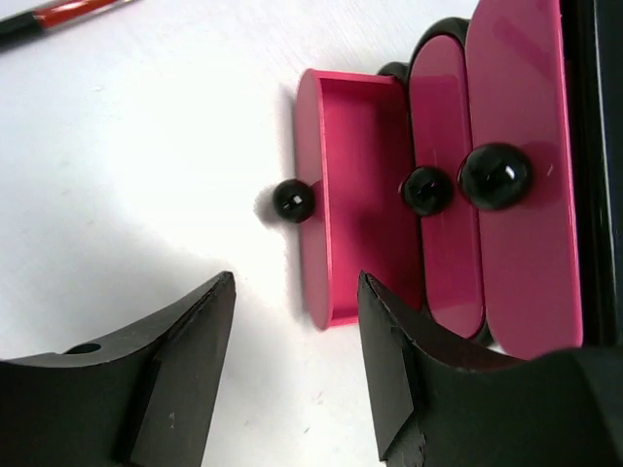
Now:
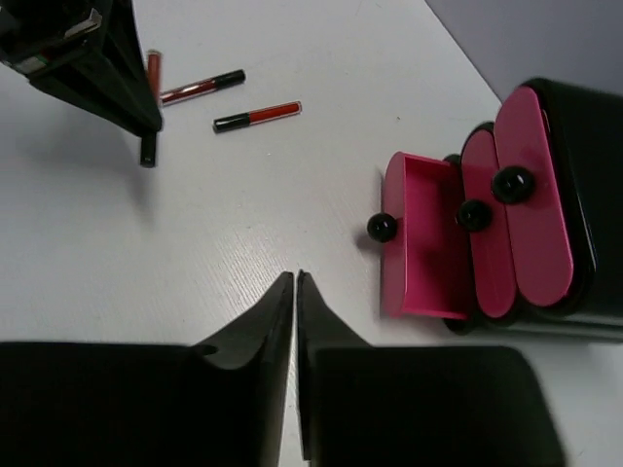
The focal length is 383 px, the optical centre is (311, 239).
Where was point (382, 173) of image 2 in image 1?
[291, 97]
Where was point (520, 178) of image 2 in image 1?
[509, 170]
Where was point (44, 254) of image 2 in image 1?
out of view
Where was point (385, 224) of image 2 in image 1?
[298, 199]
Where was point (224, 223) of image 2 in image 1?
[45, 226]
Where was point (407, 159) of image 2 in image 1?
[323, 80]
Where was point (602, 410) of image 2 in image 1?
hidden
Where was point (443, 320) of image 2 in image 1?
hidden
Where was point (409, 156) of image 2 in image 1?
[326, 74]
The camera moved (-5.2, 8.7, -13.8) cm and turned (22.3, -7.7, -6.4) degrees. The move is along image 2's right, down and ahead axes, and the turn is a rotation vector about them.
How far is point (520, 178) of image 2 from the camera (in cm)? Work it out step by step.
Same point in image 1: (509, 170)
Lens distortion: small
Corrected for the turn = (509, 170) rotated by (-22.3, 7.7, 6.4) degrees = (583, 350)
Parallax in y = 350 - 178 = 172 px
Pixels from centre = 350 - 239 = 111 px
Depth = (focal length * move down - pixels from centre * move ahead) / parallax = (383 * 8.7 - 111 * (-13.8)) / 172 = (3332.1 - (-1531.8)) / 172 = 4863.9 / 172 = 28.3 cm
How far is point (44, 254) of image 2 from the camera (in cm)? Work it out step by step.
Same point in image 1: out of view, so can't triangulate
Estimated depth ~ 33.9 cm
